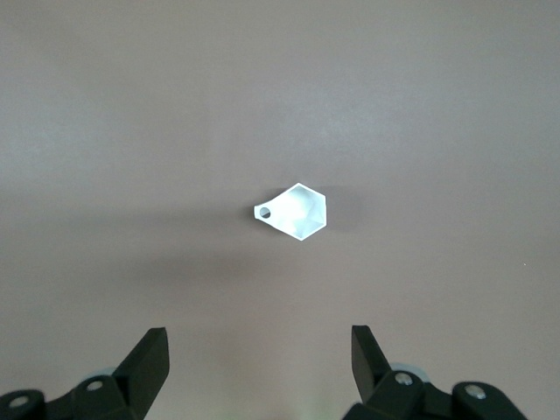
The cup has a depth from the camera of 0.563 meters.
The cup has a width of 0.095 meters.
